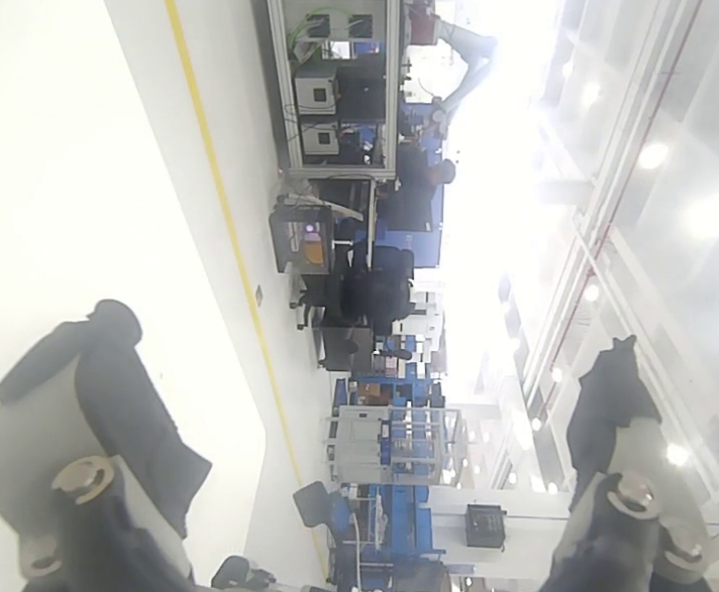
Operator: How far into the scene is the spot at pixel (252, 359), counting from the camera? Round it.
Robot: ~3.0 meters
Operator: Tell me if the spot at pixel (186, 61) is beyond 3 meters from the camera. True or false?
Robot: false
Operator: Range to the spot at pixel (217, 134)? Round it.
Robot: ~2.3 meters
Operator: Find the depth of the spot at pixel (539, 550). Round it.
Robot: ~5.2 meters
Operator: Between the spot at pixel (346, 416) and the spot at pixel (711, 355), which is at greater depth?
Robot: the spot at pixel (346, 416)
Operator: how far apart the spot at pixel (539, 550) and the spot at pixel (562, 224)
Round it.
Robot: ~4.3 meters
